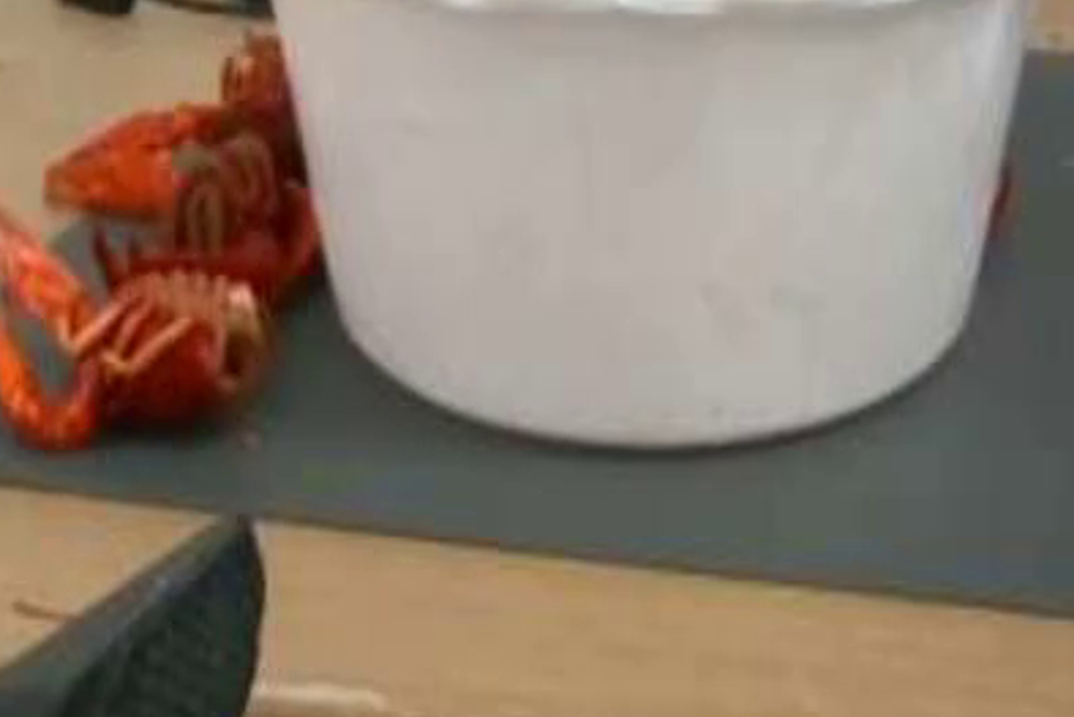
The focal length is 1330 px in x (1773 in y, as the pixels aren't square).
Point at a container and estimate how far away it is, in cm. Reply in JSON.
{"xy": [655, 80], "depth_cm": 27.1}
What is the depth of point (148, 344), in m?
0.30
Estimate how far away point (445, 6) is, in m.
0.27
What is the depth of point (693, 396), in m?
0.31
